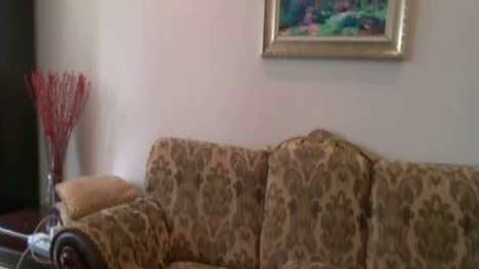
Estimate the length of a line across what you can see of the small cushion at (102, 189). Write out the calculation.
Physical span ≈ 38.8 cm
Endpoints: (63, 203), (126, 181)
Span in the image = √((126 − 63)² + (203 − 181)²) = 67 px
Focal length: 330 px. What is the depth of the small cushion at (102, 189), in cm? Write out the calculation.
Depth = focal length × physical span / span in the image = 330 × 38.8 / 67 = 191.1 cm
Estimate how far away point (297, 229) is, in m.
1.772
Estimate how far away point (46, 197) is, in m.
2.699
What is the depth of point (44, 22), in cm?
253.8
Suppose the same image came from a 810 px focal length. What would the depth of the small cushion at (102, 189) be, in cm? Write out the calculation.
Depth = focal length × physical span / span in the image = 810 × 38.8 / 67 = 469.1 cm
